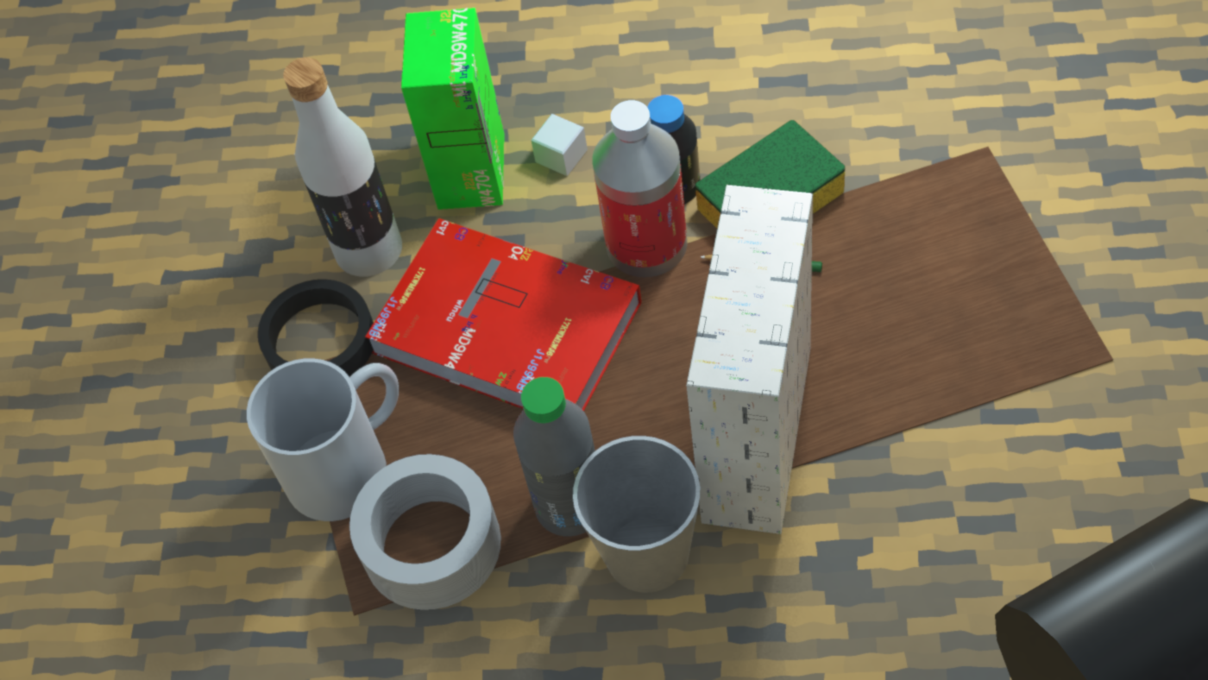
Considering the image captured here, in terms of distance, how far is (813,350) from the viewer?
1.365m

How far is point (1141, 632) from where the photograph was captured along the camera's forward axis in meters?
0.814

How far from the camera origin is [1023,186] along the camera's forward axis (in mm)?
1434

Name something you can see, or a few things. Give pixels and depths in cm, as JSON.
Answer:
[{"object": "mug", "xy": [311, 418], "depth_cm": 134.2}]

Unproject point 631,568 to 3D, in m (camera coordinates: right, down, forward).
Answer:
(0.020, 0.165, 1.212)

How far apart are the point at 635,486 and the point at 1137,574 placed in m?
0.490

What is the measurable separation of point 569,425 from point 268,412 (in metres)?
0.255

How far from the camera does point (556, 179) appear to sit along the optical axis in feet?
4.879

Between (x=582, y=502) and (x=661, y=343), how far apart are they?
21.4 centimetres

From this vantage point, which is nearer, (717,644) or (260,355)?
(717,644)

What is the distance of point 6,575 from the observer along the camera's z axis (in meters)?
1.329

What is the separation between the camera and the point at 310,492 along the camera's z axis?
1283mm

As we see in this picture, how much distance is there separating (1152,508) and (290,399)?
664mm

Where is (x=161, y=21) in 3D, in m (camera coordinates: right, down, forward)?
(-0.432, -0.311, 1.638)

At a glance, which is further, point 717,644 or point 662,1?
point 662,1

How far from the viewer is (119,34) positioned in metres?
1.635

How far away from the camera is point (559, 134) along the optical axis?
147.0cm

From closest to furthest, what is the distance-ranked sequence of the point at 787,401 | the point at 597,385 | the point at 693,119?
the point at 787,401 < the point at 597,385 < the point at 693,119
